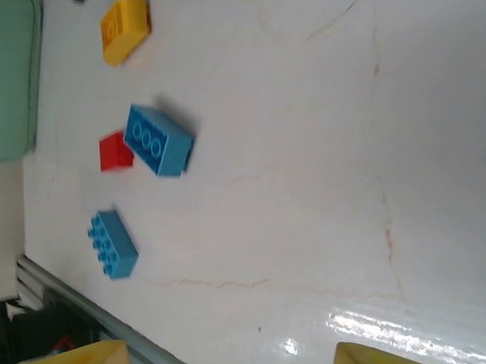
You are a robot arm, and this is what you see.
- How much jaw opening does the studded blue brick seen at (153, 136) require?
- 3.7 centimetres
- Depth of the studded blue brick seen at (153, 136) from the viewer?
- 27.5 centimetres
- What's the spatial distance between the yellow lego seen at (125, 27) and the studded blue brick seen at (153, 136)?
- 10.2 centimetres
